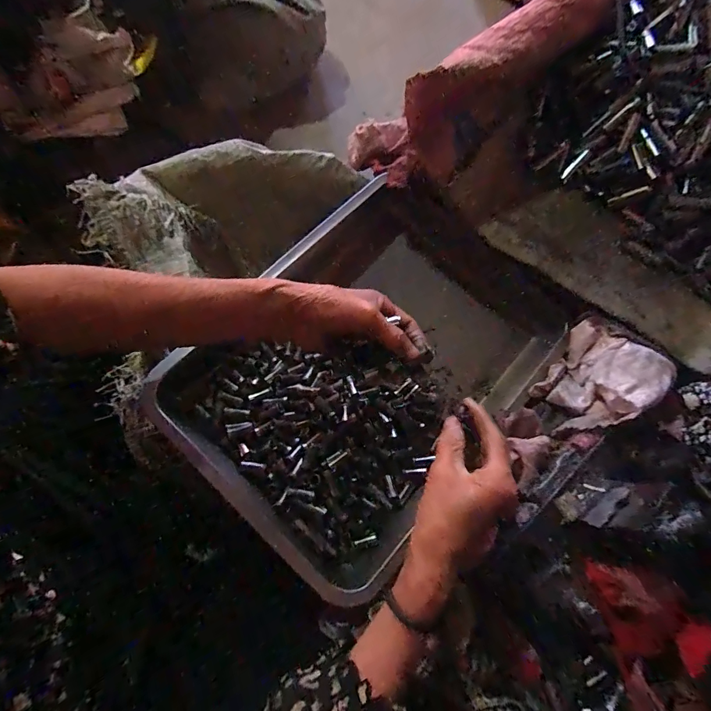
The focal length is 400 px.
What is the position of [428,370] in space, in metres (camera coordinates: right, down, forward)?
(0.080, 0.016, 0.440)

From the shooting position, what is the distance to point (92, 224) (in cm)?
41.5

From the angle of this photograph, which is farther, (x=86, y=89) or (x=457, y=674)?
(x=86, y=89)

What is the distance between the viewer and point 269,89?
3.407ft

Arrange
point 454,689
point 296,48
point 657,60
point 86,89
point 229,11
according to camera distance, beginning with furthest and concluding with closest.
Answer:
point 296,48
point 229,11
point 86,89
point 657,60
point 454,689

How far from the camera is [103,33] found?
0.726 meters

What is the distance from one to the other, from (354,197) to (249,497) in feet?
1.079

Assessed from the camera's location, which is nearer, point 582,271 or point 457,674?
point 457,674

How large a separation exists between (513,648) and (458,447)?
0.570ft

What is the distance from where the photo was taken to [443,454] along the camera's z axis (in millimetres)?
307

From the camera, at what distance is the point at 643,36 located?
403 mm

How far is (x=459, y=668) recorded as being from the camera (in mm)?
311

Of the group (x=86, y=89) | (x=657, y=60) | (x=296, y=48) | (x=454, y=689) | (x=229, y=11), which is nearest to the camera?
(x=454, y=689)

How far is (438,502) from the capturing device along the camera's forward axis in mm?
287

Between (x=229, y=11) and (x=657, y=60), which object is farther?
(x=229, y=11)

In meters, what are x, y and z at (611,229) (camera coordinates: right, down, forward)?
(0.273, -0.135, 0.428)

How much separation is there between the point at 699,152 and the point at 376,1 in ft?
3.987

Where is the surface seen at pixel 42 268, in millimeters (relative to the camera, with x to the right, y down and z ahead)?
(-216, -60, 277)

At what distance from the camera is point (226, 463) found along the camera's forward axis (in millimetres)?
376

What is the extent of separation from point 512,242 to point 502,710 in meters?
0.411

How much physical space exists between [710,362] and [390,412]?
0.304m

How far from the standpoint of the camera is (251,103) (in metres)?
1.051

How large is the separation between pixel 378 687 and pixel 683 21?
2.093 feet
